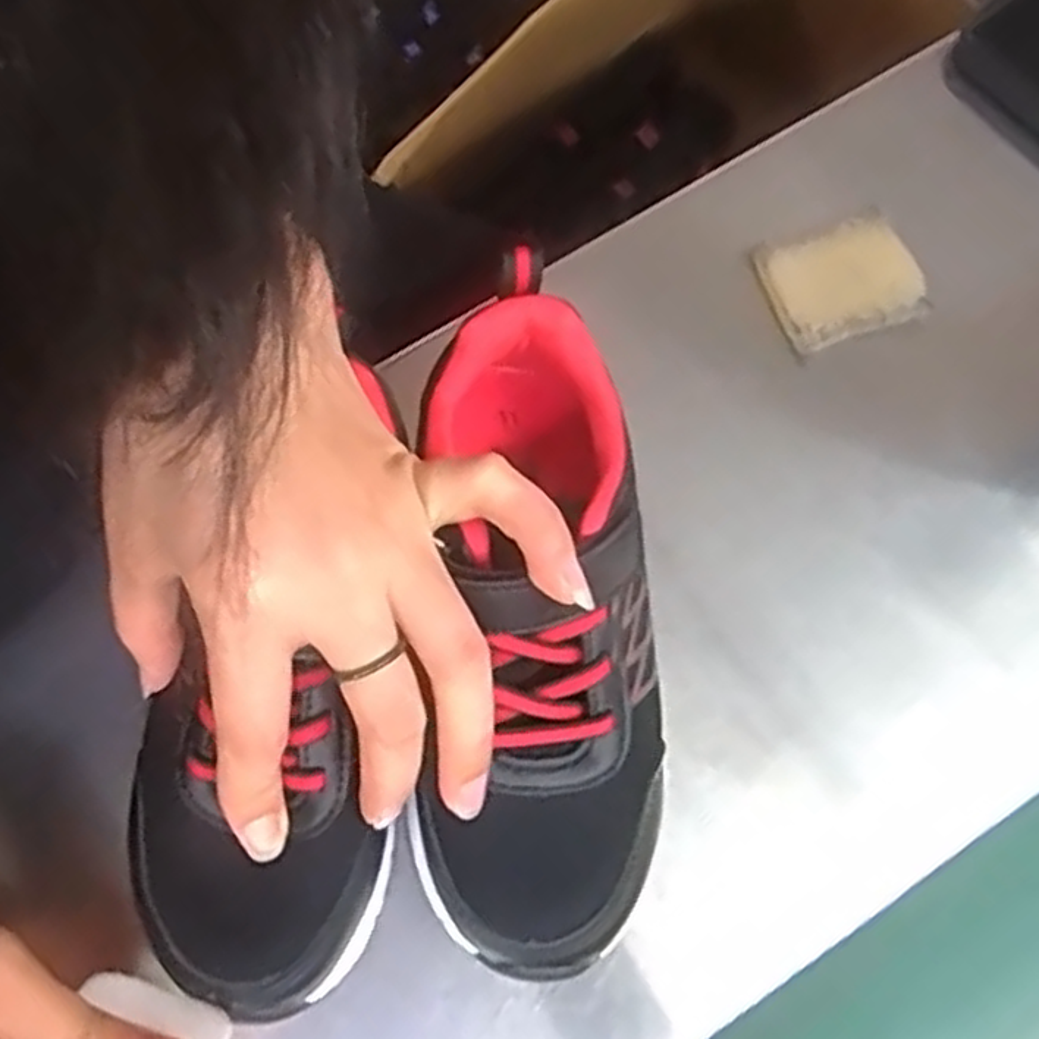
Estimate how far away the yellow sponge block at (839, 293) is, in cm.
37.1
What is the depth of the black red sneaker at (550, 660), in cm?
29.0
